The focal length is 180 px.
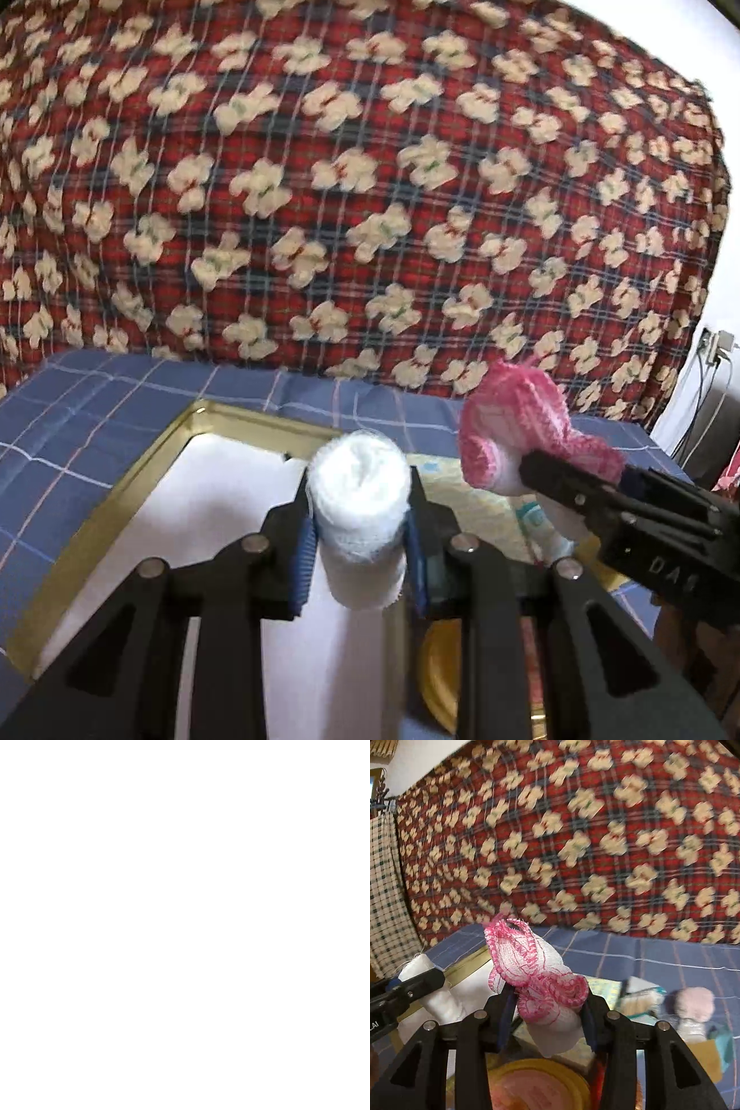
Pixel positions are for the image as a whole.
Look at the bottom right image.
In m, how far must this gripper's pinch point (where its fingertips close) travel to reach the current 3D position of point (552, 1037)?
0.044

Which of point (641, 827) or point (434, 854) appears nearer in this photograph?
point (641, 827)

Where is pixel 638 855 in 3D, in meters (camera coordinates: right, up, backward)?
(0.186, 0.156, -0.335)

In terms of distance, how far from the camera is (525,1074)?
0.384 feet

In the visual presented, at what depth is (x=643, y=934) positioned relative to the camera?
1.395ft

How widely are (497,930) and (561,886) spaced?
0.342 m

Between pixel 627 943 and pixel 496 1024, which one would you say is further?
pixel 627 943

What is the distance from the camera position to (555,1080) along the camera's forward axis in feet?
0.364

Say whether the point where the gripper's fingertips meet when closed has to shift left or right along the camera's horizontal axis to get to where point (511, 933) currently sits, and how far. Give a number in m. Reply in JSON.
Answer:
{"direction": "left", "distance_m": 0.022}

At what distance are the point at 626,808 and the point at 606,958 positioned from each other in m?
0.331

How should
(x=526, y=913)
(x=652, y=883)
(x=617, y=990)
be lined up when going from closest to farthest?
(x=617, y=990) → (x=652, y=883) → (x=526, y=913)

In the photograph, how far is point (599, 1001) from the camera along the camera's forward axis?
0.287ft

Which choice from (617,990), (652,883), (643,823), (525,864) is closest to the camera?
(617,990)

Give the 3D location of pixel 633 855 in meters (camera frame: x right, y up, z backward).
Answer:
(0.176, 0.155, -0.340)

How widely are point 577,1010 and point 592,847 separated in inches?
14.13

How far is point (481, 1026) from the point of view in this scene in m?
0.065

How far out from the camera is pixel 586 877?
40.4cm

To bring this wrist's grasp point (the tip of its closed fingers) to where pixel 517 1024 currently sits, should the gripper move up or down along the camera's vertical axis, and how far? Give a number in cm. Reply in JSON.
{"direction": "down", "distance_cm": 7.3}

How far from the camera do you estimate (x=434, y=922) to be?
763mm

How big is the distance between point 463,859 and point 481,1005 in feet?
1.546

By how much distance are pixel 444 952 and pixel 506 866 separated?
323 millimetres

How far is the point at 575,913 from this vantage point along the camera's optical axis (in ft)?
1.514

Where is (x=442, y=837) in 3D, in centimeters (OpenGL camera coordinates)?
(-40.8, 33.4, -49.5)

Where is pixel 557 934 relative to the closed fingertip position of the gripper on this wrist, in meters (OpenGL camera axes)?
(0.013, 0.018, -0.353)

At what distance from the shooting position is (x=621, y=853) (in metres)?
0.347

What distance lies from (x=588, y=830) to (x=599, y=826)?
26mm

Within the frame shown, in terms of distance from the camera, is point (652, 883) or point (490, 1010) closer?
point (490, 1010)
